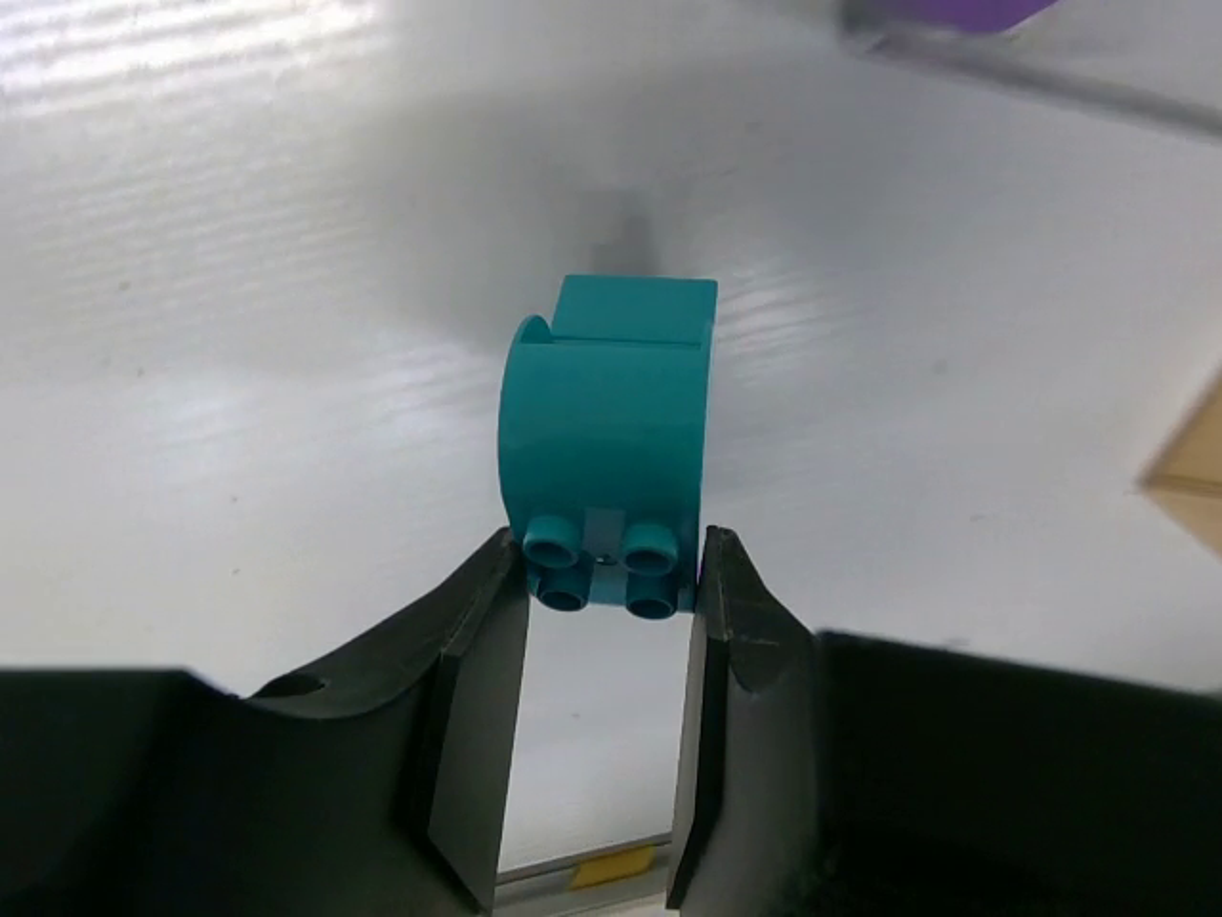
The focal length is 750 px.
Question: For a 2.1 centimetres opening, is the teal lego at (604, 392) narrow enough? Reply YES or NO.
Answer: NO

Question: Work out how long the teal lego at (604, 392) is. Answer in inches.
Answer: 2.3

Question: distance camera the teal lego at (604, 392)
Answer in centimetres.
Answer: 11.6

